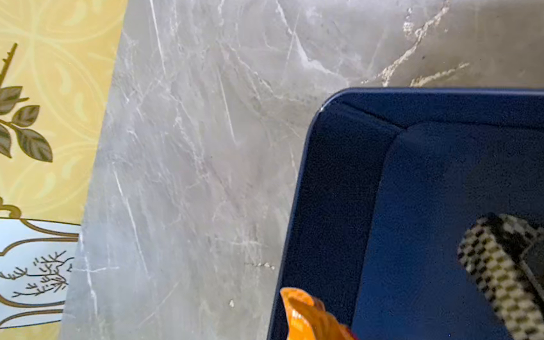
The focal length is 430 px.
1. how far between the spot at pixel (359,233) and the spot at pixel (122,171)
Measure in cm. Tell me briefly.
The spot at pixel (359,233) and the spot at pixel (122,171) are 29.8 centimetres apart.
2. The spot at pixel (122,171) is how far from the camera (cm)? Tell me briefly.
Looking through the camera, the spot at pixel (122,171) is about 43.6 centimetres away.
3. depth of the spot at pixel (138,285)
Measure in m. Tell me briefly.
The camera is separated from the spot at pixel (138,285) by 0.381 metres.
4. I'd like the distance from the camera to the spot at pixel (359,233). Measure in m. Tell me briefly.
The distance from the camera to the spot at pixel (359,233) is 0.206 metres.
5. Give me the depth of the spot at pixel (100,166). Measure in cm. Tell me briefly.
The spot at pixel (100,166) is at a depth of 48.1 centimetres.
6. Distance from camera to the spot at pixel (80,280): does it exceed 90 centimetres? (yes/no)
no
